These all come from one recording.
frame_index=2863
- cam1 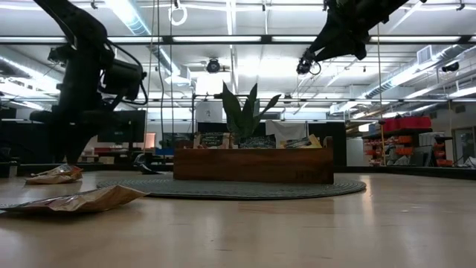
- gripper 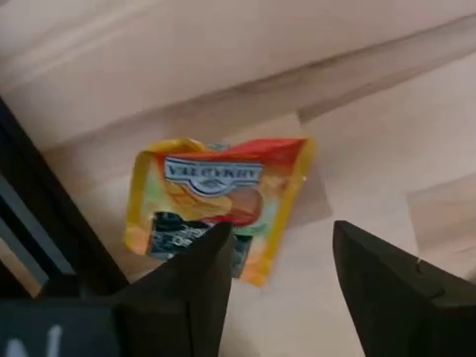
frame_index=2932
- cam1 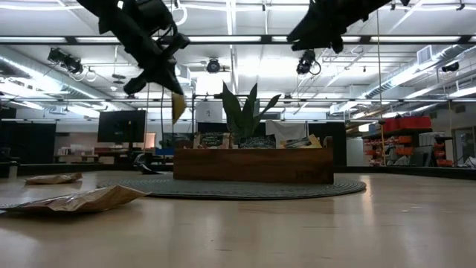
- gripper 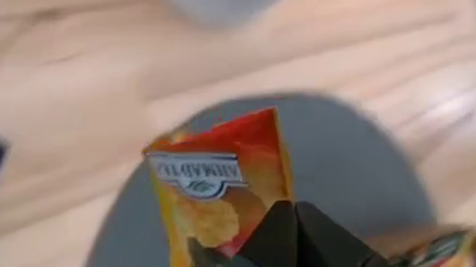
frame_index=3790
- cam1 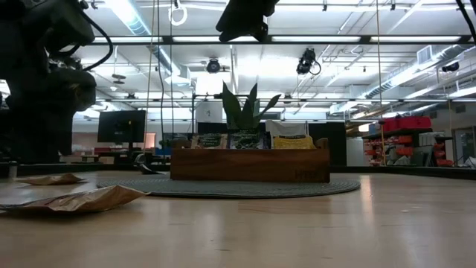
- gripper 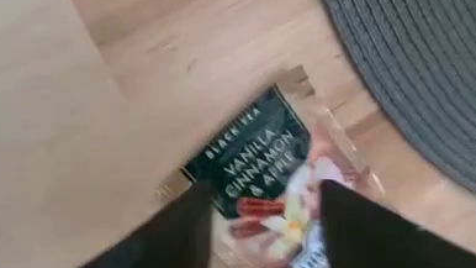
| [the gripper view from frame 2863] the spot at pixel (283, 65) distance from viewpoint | 0.109 m |
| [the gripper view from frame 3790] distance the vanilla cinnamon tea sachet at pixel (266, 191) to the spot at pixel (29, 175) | 0.075 m |
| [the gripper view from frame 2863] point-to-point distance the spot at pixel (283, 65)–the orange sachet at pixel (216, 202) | 0.055 m |
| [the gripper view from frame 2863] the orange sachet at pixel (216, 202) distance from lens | 0.124 m |
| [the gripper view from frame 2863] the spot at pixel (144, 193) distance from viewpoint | 0.127 m |
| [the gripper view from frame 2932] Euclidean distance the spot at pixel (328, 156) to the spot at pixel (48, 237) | 0.225 m |
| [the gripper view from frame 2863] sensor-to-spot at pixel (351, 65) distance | 0.106 m |
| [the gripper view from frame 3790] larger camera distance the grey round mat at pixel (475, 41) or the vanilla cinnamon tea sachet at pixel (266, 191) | The grey round mat |
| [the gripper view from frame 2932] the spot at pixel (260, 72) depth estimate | 0.338 m |
